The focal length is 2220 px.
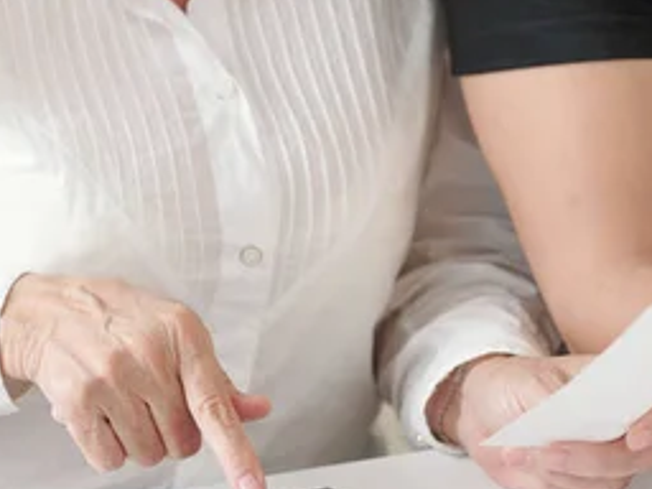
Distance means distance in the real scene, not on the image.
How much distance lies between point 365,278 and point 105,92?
0.81 feet

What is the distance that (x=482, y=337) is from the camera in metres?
1.60

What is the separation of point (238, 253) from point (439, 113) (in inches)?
9.2

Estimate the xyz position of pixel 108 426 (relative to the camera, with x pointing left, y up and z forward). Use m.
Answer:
(0.13, -0.11, 1.37)

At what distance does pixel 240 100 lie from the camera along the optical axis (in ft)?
5.39

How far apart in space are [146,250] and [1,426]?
0.57ft

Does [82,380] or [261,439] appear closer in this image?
[82,380]

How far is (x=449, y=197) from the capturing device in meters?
1.80

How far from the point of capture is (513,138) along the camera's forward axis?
1.63 metres

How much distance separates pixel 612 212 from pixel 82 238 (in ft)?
1.24

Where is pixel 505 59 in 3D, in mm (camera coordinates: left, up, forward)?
(-132, 136, 1630)

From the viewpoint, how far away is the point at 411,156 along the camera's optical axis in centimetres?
172

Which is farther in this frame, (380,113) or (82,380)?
(380,113)

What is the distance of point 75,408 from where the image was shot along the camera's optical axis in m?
1.36

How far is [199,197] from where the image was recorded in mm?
1633

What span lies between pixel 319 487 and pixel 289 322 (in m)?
0.29

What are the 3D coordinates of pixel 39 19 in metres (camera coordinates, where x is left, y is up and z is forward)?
(0.20, 0.16, 1.61)

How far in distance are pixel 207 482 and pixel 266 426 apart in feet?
0.29

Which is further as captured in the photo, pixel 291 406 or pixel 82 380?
pixel 291 406

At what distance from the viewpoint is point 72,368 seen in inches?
54.0

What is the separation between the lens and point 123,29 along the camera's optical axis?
1627 mm
